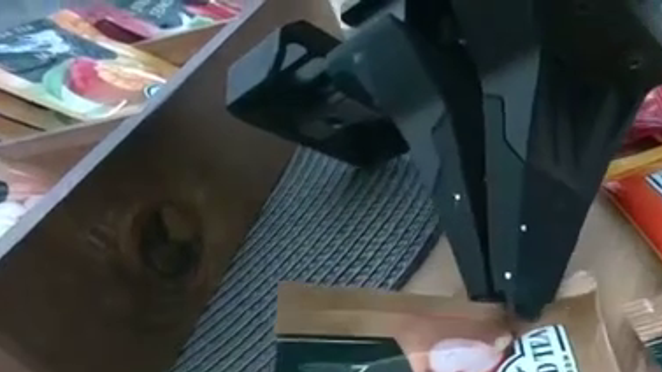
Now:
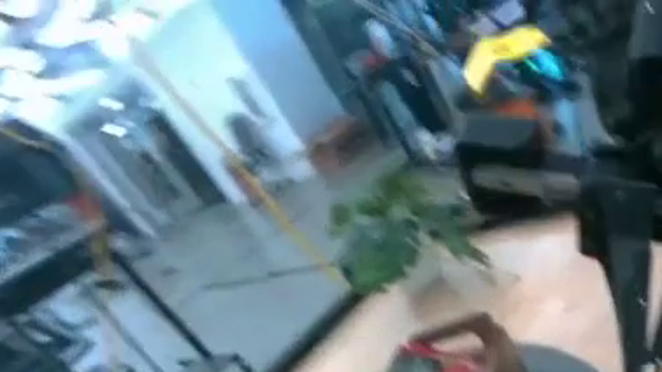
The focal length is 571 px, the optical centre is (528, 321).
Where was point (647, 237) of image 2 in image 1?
moved
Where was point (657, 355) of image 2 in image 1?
moved
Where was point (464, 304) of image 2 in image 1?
out of view
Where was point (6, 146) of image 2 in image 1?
out of view
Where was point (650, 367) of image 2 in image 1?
moved
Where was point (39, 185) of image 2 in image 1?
out of view
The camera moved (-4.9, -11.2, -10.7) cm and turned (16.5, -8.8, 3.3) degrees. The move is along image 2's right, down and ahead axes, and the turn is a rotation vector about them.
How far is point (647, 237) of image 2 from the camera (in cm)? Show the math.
In image 1: it moved, so can't triangulate
Depth by eye ≈ 21.1 cm
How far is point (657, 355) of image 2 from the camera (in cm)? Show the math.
In image 1: it moved, so can't triangulate
Depth by eye ≈ 20.1 cm
